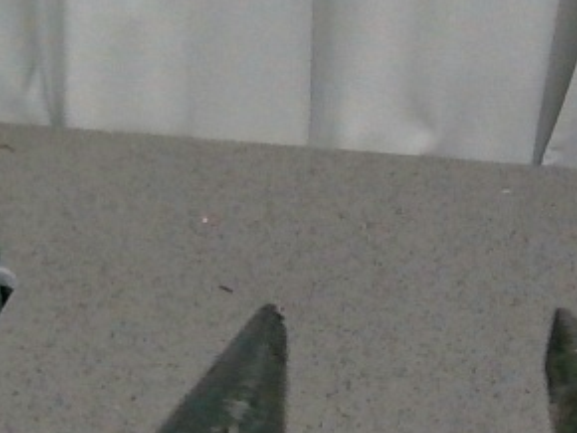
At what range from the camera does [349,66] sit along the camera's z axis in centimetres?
61.9

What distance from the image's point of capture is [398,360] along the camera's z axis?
46.8cm

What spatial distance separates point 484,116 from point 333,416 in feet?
0.971

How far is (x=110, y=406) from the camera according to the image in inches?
17.18

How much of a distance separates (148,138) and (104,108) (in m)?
0.046

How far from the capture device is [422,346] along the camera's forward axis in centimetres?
47.7

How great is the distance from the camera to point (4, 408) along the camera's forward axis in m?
0.435

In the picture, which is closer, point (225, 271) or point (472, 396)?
point (472, 396)

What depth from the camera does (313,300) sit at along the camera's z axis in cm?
50.7

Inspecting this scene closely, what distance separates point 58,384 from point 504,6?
391 millimetres

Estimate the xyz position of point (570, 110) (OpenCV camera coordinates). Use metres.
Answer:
(0.222, -0.084, 0.611)

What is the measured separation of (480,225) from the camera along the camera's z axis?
1.895ft

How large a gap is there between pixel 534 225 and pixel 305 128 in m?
0.197

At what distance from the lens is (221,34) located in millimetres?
608

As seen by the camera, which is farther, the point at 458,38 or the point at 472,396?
the point at 458,38

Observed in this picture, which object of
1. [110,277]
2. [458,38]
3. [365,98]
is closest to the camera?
[110,277]

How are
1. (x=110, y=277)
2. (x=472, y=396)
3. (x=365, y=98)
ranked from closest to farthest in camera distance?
(x=472, y=396) < (x=110, y=277) < (x=365, y=98)

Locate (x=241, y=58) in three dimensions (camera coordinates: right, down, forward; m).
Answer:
(-0.036, -0.123, 0.617)

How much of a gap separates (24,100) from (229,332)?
12.70 inches

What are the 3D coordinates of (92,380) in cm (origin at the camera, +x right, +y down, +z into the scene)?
(-10.8, 9.1, 45.1)

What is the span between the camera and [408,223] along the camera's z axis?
577 millimetres

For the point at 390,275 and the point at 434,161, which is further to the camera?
the point at 434,161

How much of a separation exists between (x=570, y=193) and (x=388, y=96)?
0.534 feet
